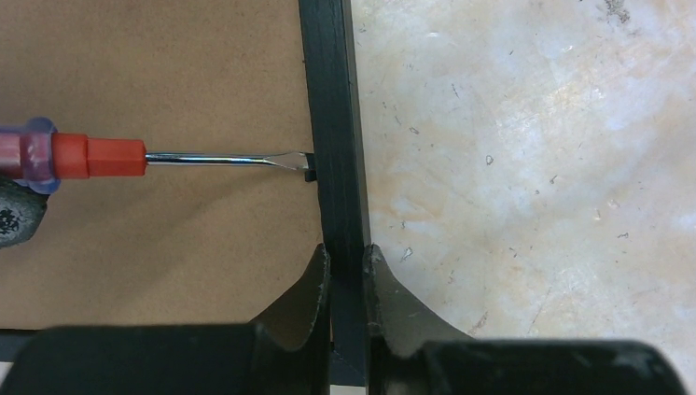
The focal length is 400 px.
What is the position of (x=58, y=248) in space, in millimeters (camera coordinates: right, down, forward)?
(-136, 24, 188)

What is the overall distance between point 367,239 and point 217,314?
0.247 feet

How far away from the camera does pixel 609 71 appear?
0.427ft

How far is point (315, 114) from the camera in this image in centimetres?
14.6

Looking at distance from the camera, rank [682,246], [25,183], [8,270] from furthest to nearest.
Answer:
[8,270] > [682,246] > [25,183]

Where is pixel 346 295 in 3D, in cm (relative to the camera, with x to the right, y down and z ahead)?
(-0.1, 3.7, 15.3)

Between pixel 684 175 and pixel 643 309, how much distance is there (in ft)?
0.159

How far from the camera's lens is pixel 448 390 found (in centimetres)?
3.5

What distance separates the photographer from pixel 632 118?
0.429 ft

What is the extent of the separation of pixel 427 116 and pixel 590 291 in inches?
3.39

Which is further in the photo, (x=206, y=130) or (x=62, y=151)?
(x=206, y=130)

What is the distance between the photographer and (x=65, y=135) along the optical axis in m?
0.110

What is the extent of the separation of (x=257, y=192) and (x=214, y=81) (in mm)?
46

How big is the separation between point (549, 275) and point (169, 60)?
0.166 metres

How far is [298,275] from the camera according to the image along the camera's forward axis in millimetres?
163

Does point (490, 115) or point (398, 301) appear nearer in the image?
point (398, 301)

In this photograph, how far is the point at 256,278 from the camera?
0.550ft

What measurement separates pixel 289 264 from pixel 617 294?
0.400ft

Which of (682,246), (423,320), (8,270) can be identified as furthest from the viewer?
(8,270)

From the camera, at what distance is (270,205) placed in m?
0.160

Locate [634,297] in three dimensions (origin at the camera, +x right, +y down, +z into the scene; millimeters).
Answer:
(101, 35, 140)

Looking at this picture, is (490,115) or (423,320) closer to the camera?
(423,320)

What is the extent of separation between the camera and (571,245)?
142mm
